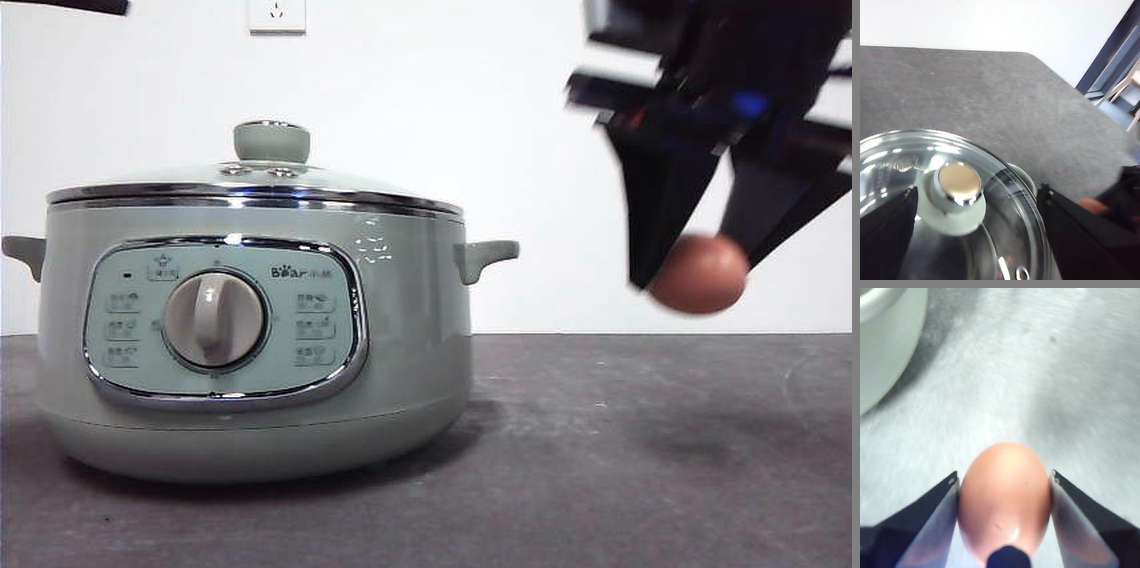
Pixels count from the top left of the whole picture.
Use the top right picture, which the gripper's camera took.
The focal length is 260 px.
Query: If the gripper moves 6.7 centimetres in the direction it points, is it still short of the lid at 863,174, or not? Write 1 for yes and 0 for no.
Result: 1
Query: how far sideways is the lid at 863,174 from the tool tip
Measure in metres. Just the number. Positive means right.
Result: -0.128
